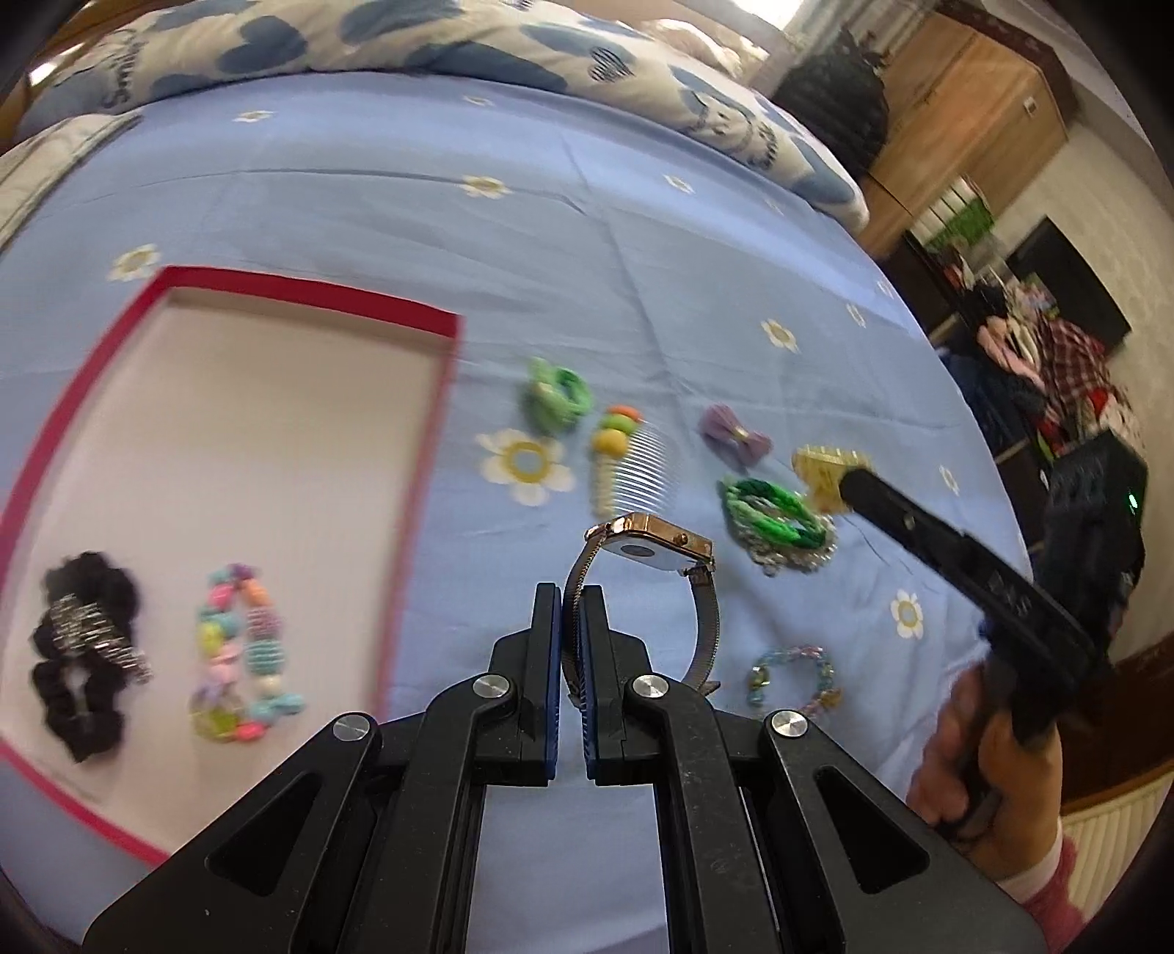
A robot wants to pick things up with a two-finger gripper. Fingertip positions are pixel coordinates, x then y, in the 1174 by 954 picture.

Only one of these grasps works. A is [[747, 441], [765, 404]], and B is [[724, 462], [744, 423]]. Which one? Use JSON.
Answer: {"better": "B", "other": "misses"}

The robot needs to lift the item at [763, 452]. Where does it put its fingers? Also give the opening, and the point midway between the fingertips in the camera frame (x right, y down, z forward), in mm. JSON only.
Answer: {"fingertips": [[721, 462], [744, 420]], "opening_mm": 55, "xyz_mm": [114, -29, 294]}

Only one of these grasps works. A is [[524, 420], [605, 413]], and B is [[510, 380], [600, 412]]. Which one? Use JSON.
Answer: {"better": "B", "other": "blocked"}

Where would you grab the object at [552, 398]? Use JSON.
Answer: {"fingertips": [[524, 359], [583, 438]]}

